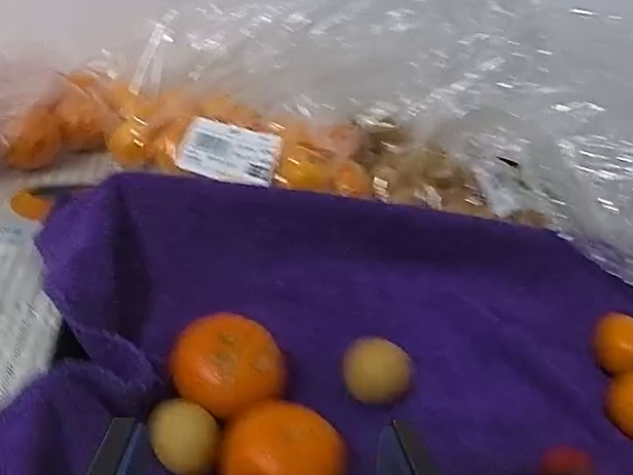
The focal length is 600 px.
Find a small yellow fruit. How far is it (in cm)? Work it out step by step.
Pixel: (379, 372)
Edges: (344, 371), (411, 371)
Size in pixels = 411 - 344 = 67 px
Physical size ≈ 2.8 cm
Depth = focal length × physical size / size in pixels = 600 × 2.8 / 67 = 25.1 cm
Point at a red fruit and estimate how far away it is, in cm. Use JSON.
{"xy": [563, 468], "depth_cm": 20.8}
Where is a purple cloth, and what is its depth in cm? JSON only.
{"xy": [493, 310], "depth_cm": 31.0}
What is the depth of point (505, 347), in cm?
28.3
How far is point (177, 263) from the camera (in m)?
0.287
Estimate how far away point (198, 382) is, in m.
0.210
